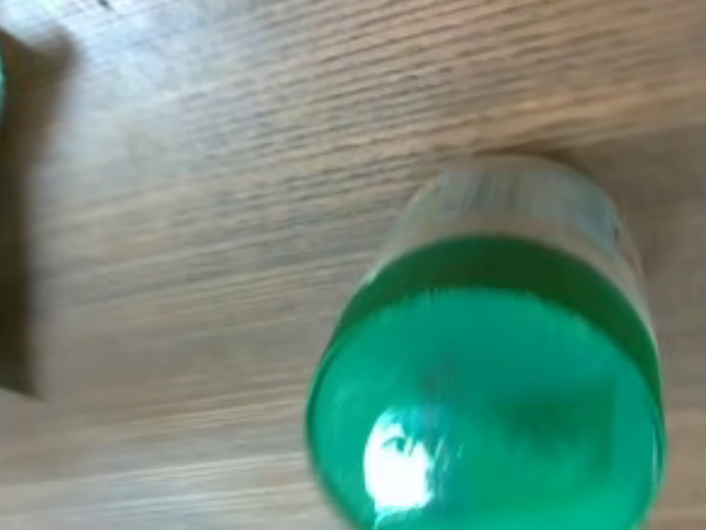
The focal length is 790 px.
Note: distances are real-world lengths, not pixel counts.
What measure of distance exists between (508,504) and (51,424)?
20.6cm

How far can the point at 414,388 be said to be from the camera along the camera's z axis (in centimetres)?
12.4

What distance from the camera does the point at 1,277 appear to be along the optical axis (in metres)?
0.259

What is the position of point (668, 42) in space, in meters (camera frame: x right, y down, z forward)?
(0.074, -0.052, 0.180)

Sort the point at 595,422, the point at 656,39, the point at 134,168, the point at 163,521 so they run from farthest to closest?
the point at 163,521
the point at 134,168
the point at 656,39
the point at 595,422

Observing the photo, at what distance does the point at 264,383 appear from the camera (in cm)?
25.0

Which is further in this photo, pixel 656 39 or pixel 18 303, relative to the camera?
pixel 18 303

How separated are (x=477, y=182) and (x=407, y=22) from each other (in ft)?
0.162

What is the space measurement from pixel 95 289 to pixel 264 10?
0.105 m

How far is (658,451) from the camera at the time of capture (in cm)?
12.3

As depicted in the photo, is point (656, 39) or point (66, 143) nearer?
point (656, 39)

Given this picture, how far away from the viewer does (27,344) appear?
268 millimetres

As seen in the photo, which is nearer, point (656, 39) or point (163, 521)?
point (656, 39)

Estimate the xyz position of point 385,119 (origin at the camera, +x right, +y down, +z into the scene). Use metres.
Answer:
(0.009, -0.038, 0.205)

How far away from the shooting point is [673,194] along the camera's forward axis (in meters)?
0.194

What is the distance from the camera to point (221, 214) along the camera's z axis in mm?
229

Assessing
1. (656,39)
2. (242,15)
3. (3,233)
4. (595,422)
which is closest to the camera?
(595,422)

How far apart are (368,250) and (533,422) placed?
109mm

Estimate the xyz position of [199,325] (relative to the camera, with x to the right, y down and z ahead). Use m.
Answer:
(-0.047, 0.019, 0.247)

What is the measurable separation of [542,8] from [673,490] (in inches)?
5.75

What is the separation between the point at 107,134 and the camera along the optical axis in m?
0.228

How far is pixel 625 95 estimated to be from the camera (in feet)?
0.615

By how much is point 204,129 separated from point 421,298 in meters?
0.115
